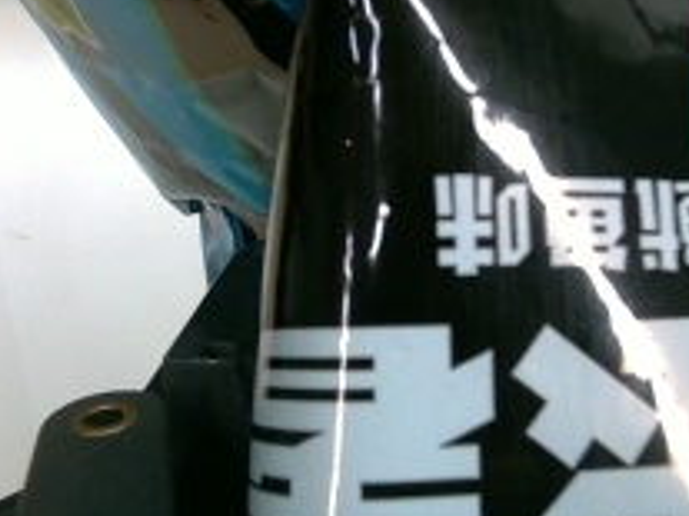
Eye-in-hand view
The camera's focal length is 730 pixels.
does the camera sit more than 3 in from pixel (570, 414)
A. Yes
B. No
B
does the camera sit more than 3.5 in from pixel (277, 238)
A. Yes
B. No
B
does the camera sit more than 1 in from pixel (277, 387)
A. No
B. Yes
B
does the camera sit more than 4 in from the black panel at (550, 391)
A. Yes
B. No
B
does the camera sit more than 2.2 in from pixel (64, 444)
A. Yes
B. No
A
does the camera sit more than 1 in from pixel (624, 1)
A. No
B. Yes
B
